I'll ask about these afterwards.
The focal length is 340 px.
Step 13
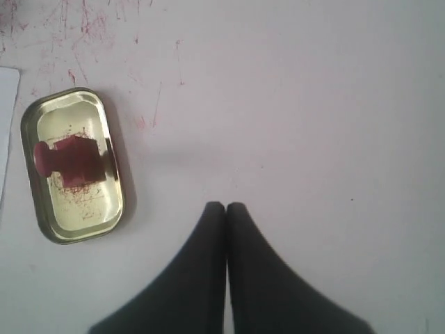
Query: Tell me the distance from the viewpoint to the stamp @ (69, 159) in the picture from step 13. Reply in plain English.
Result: It's 28.7cm away.
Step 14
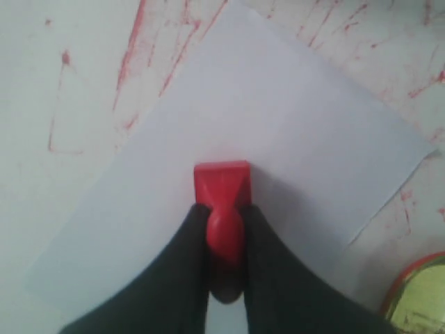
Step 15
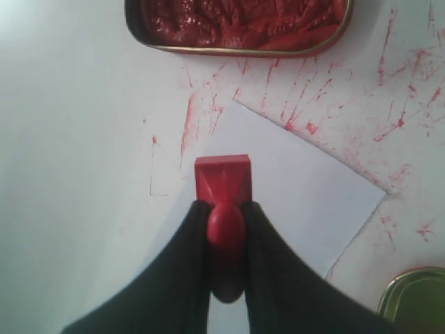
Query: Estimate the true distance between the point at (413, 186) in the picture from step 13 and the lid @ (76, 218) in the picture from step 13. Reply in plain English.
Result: About 27.8cm apart.
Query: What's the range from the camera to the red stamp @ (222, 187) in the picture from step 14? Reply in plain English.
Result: Estimated at 10.9cm.
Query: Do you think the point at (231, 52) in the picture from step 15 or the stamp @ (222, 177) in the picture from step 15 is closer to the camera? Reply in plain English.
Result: That would be the stamp @ (222, 177) in the picture from step 15.
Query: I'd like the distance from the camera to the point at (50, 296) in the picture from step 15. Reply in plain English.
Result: Approximately 28.0cm.
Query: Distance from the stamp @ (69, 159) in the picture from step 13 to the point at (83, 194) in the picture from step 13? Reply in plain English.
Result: Somewhere around 3.7cm.
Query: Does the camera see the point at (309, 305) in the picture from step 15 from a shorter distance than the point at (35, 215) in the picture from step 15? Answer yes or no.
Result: Yes
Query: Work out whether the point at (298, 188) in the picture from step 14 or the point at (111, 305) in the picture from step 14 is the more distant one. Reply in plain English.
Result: The point at (298, 188) in the picture from step 14 lies farther out.
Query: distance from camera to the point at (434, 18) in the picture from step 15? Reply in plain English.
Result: 17.0cm from the camera.
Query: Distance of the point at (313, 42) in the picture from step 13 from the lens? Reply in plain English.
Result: 28.2cm or so.
